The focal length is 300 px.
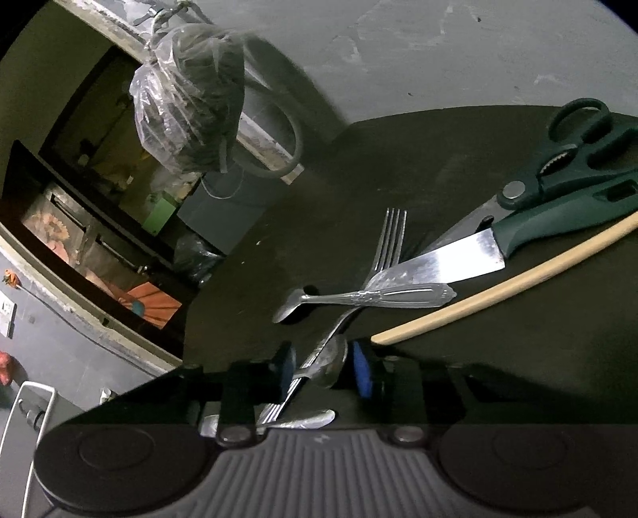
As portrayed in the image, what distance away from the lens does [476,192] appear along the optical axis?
0.576 feet

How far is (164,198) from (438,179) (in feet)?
6.16

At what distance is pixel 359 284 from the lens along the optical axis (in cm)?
21.1

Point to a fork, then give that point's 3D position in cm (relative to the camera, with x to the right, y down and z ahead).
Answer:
[383, 259], at (4.1, -1.3, 20.1)

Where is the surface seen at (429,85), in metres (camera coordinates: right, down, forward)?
(0.118, -0.217, 0.266)

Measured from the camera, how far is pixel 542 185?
0.12 meters

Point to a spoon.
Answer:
(329, 361)

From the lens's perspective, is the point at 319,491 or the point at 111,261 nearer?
the point at 319,491

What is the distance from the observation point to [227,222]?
3.560 ft

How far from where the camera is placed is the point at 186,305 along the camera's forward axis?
1548 mm

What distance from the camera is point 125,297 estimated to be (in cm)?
143.0

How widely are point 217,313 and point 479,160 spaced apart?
0.36 meters

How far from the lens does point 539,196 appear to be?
124mm

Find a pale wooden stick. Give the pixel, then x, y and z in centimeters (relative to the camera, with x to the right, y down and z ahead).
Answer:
(499, 289), at (8.2, 0.5, 12.2)

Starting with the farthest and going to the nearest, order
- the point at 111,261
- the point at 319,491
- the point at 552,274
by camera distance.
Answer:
1. the point at 111,261
2. the point at 552,274
3. the point at 319,491

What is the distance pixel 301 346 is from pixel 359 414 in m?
0.09

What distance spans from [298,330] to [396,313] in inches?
3.60

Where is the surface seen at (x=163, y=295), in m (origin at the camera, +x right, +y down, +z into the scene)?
(-0.892, 0.093, 1.481)

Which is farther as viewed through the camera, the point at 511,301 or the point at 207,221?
the point at 207,221

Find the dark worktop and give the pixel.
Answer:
(518,359)

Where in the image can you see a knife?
(471, 263)

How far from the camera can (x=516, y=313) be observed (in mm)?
113
